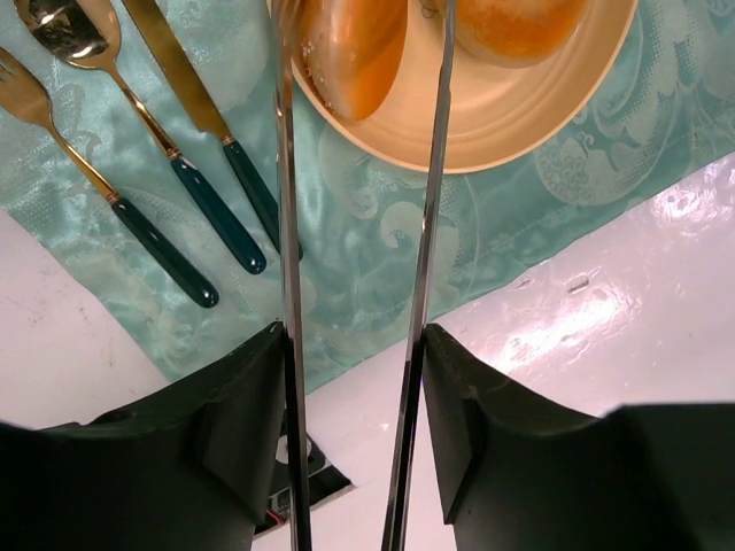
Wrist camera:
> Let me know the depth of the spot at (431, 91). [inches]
10.2in.
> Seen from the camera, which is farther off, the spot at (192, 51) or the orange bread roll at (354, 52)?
The spot at (192, 51).
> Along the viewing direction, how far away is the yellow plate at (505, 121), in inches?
10.5in.
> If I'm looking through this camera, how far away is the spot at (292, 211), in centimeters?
27.3cm.
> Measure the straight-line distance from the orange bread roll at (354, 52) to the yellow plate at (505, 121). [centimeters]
10.9cm.
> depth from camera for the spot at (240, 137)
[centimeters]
25.5cm.
